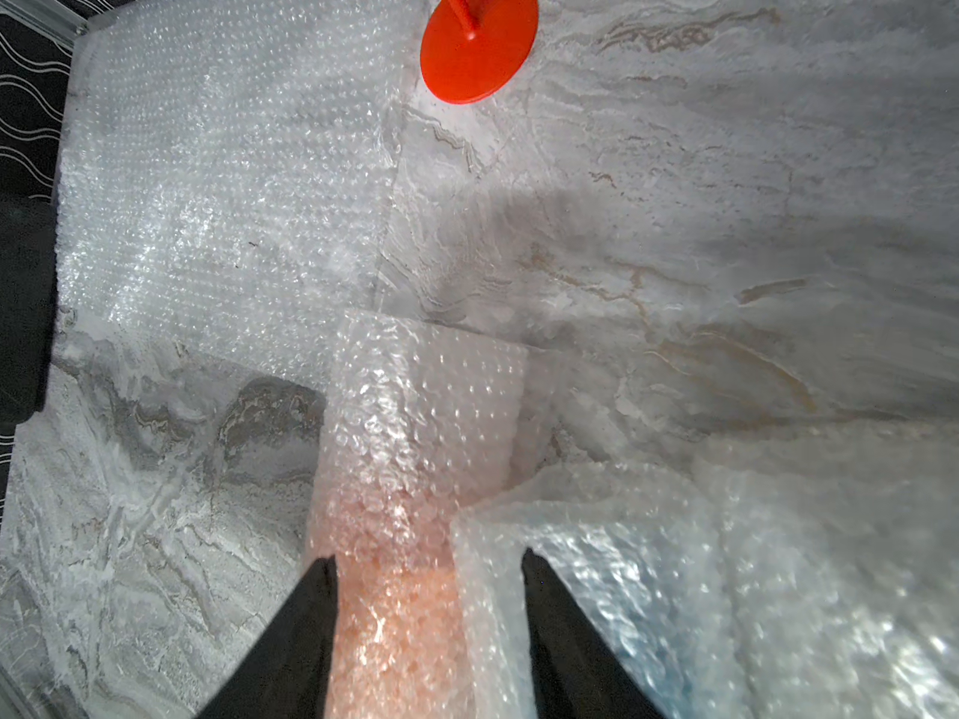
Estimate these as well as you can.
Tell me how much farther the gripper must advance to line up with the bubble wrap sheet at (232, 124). 31.1 centimetres
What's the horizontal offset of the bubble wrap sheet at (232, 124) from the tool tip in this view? left 17.0 centimetres
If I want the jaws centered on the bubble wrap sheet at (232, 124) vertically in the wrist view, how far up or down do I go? up 9.8 centimetres
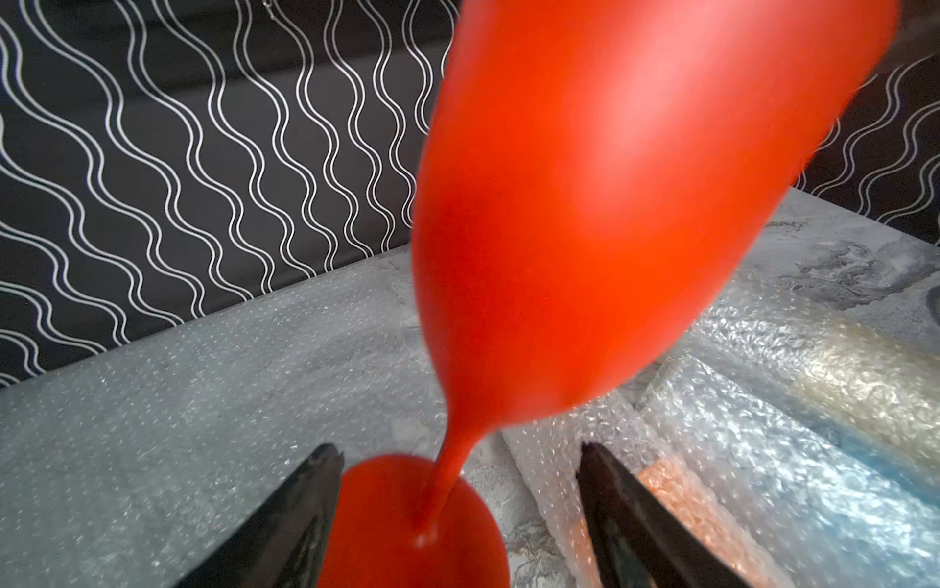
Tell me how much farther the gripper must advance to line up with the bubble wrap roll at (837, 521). 3.2 centimetres
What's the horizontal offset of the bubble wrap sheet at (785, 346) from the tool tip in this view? right 22.4 centimetres
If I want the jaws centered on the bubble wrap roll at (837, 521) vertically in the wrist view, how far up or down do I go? down 8.5 centimetres
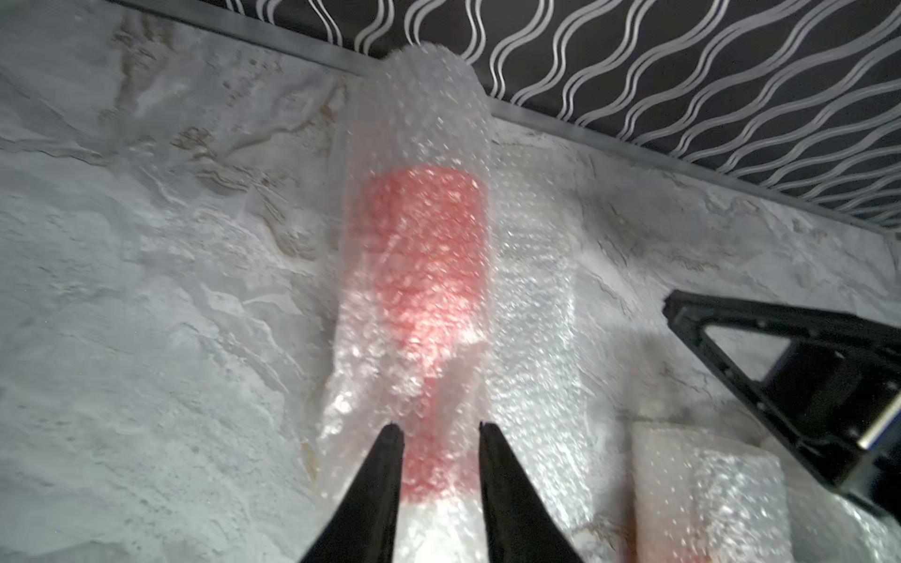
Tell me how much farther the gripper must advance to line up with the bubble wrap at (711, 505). 6.0 centimetres
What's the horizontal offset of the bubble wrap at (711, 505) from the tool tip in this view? right 18.1 centimetres
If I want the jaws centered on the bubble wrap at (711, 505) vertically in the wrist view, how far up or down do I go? down 14.4 centimetres
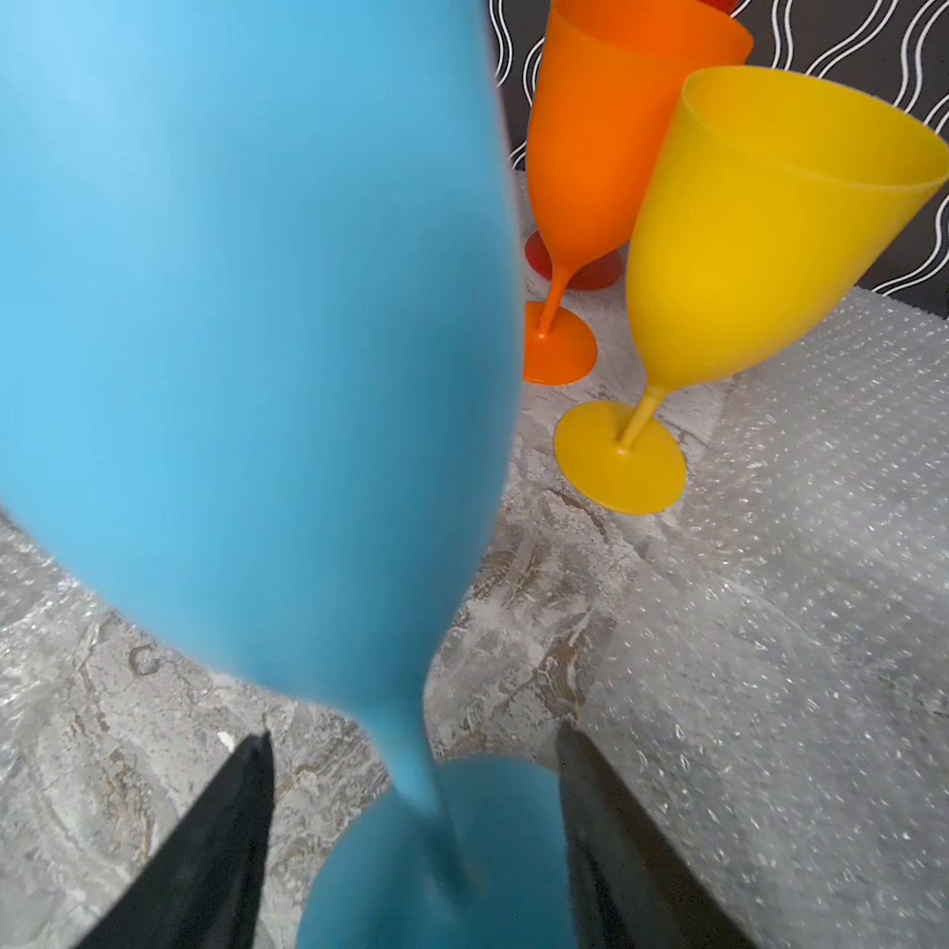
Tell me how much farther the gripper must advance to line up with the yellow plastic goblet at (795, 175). 11.0 centimetres
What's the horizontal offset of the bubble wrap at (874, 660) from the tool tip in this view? right 21.2 centimetres
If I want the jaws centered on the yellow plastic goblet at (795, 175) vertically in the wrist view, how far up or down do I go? up 9.0 centimetres
